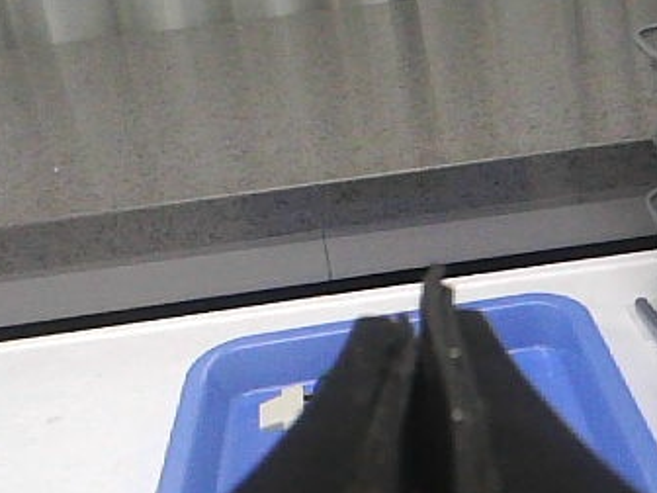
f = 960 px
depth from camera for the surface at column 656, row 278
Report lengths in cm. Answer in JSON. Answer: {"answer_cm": 69.7}
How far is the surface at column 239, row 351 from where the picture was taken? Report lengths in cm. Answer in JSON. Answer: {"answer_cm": 64.7}
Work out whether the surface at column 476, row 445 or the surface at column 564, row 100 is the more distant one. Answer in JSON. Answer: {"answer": "surface at column 564, row 100"}
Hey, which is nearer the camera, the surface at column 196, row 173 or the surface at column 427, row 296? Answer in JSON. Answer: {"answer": "surface at column 427, row 296"}
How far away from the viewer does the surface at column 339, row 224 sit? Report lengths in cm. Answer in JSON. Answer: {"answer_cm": 73.7}
